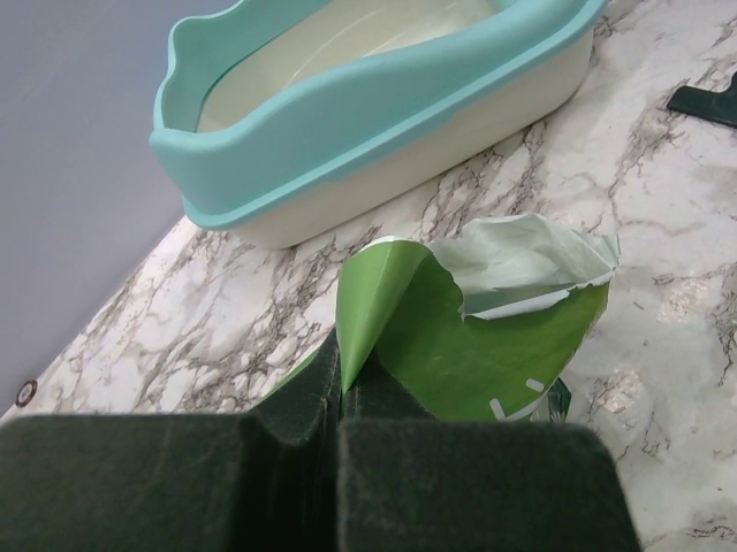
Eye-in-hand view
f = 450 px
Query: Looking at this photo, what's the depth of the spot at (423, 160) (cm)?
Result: 43.8cm
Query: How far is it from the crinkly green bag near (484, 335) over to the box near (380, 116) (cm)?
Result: 28.3cm
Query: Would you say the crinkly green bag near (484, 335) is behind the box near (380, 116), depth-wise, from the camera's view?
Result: no
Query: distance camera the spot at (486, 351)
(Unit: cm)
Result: 16.1cm
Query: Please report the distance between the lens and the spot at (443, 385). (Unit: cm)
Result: 15.4cm
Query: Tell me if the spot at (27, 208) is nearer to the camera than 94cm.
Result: yes
